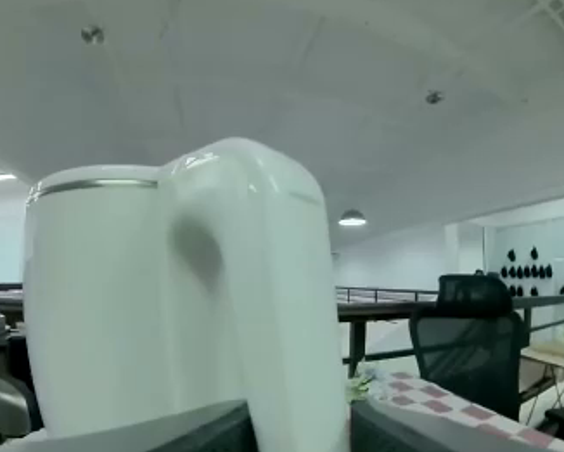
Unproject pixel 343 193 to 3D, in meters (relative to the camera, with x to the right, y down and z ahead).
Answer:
(1.385, -0.772, 5.923)

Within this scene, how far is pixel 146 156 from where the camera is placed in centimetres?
456.0

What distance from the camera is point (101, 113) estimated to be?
3.352 m

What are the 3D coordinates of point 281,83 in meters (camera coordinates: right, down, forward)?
(-0.030, -1.777, 3.187)

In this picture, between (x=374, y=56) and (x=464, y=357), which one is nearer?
(x=464, y=357)

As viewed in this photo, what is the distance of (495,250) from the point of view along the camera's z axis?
431.4 cm

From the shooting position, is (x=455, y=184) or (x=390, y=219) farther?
(x=390, y=219)

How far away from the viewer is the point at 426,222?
13.944 ft

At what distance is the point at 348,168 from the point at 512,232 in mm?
3485

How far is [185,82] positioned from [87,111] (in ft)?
4.811

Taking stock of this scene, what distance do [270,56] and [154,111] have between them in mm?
1875

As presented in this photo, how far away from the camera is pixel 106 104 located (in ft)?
10.559

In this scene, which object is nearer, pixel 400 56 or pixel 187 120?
pixel 400 56

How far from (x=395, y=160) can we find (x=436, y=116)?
1.326 meters

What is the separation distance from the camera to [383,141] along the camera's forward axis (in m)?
4.175

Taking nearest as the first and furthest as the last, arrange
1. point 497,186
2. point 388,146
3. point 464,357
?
point 464,357
point 497,186
point 388,146

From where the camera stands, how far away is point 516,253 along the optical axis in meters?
3.854

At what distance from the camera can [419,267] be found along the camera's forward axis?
15.341 ft

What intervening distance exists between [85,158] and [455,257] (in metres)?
6.170

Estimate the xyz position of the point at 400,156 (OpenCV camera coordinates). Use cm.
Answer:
(213.2, -132.6, 455.1)

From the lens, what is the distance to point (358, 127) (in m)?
3.925

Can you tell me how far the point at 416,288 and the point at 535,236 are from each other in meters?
2.477

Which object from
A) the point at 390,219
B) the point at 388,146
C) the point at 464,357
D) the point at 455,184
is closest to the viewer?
the point at 464,357
